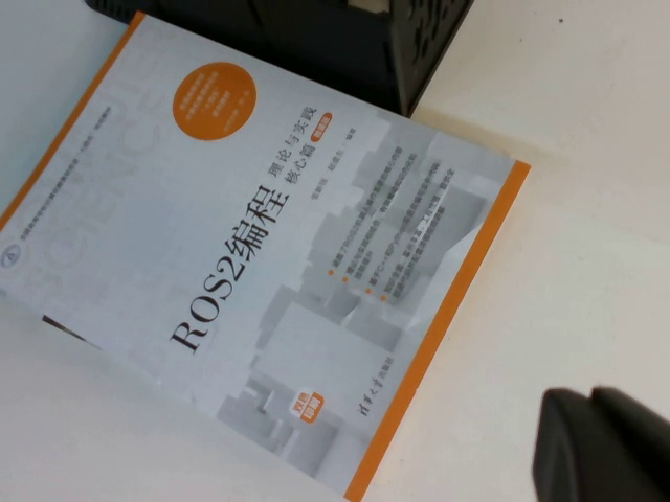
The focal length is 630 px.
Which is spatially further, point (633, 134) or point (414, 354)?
point (633, 134)

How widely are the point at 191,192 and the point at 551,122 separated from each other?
210mm

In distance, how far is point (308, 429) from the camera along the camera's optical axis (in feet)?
1.014

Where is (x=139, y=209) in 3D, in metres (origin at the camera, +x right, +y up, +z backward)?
(-0.109, 0.031, -0.363)

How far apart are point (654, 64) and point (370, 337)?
0.232m

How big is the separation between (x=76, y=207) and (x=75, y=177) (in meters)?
0.020

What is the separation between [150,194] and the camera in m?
0.365

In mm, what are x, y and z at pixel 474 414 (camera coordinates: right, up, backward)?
(73, -76, -324)

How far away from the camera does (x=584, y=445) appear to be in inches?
3.66

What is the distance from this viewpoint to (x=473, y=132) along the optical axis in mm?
376

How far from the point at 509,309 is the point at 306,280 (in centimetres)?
10.9

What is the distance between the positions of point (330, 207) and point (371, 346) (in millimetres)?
79

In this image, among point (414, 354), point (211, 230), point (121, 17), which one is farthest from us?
point (121, 17)

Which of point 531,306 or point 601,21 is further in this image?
point 601,21

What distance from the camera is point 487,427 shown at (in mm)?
321

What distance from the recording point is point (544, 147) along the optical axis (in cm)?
36.5

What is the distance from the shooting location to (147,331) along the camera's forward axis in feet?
1.118

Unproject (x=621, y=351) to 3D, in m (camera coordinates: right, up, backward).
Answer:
(0.145, -0.044, -0.321)

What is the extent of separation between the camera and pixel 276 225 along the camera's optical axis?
0.344 metres

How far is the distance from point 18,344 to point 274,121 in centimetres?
20.2

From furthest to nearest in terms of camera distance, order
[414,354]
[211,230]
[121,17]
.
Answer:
1. [121,17]
2. [211,230]
3. [414,354]

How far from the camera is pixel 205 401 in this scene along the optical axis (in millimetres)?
324

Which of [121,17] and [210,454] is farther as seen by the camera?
[121,17]
